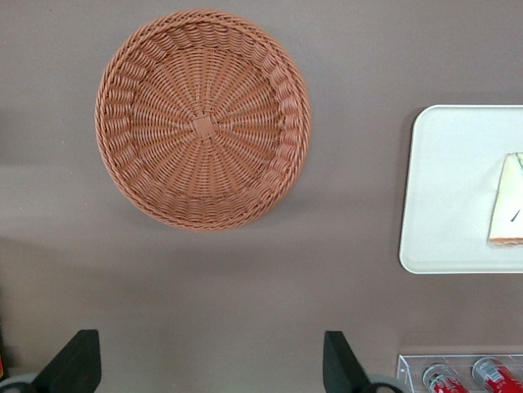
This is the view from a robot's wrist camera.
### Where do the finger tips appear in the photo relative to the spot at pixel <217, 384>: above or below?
Above

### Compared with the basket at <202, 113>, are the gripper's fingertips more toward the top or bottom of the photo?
Bottom

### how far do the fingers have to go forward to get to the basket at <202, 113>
419 mm

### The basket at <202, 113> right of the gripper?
No

